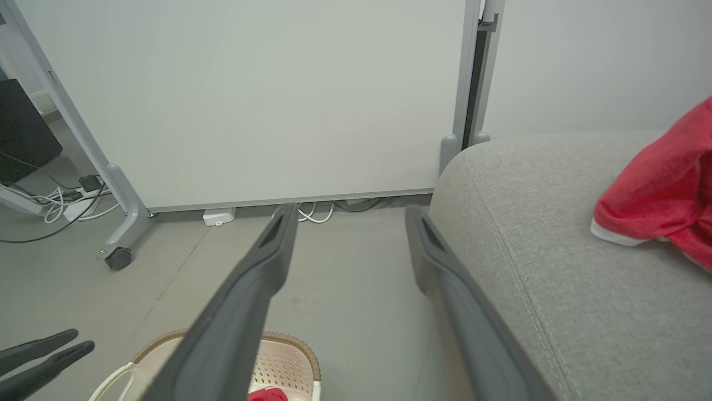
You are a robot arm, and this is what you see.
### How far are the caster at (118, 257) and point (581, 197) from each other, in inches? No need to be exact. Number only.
40

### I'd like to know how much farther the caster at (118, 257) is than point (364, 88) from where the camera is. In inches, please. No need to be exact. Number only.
4

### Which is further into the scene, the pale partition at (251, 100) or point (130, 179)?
point (130, 179)

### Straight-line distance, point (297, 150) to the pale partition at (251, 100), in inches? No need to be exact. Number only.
6

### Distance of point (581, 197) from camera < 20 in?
yes

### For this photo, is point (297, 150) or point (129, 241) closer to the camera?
point (297, 150)

